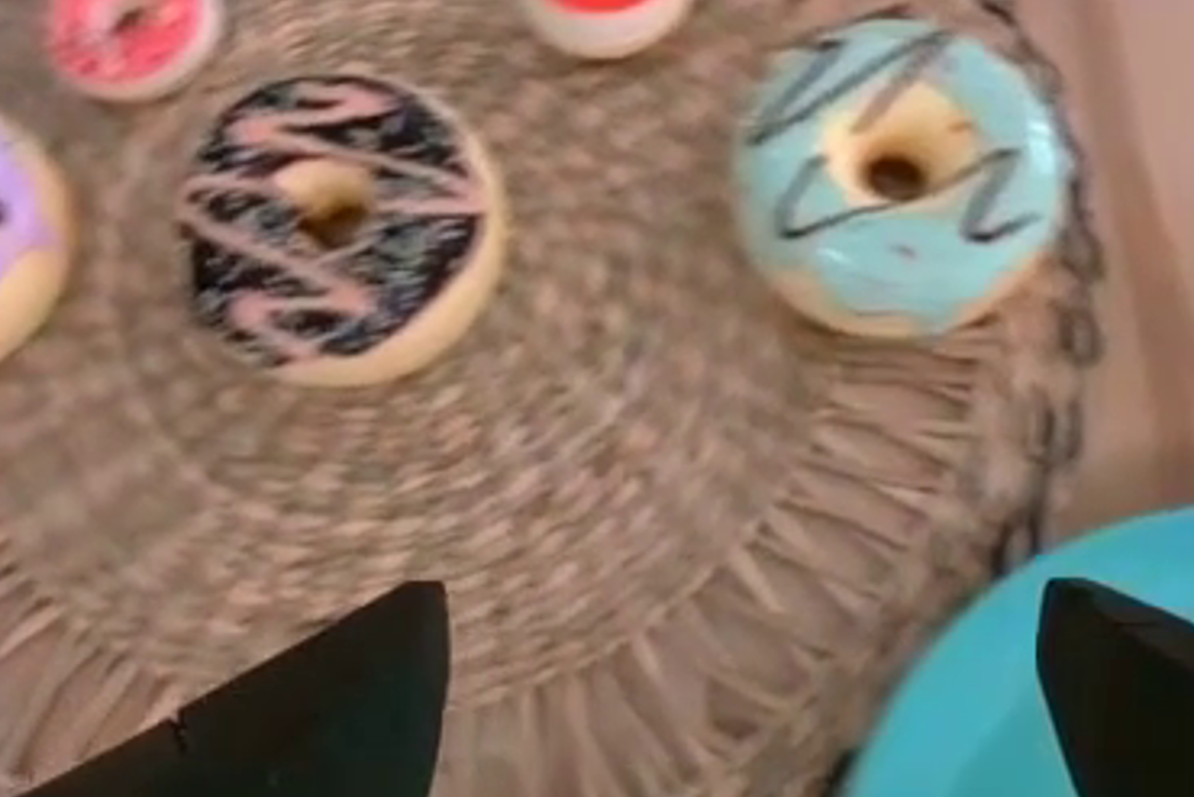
### Is the pale blue-green iced donut more than 4 cm in width?
yep

